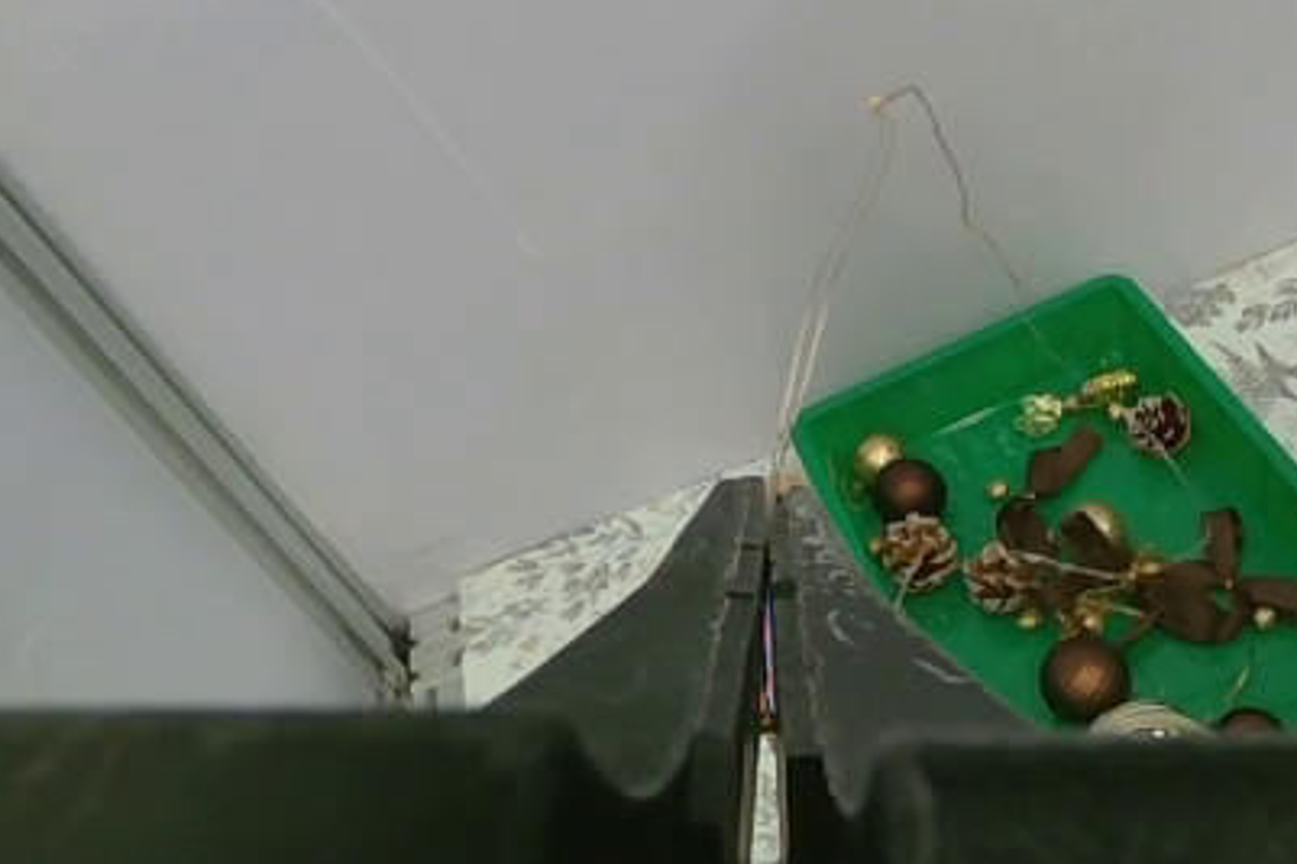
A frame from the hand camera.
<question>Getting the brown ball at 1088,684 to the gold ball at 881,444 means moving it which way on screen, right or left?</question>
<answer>left</answer>
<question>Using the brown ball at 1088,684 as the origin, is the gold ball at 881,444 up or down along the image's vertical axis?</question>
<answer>up</answer>
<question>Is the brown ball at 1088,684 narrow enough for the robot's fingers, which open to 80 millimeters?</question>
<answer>yes</answer>
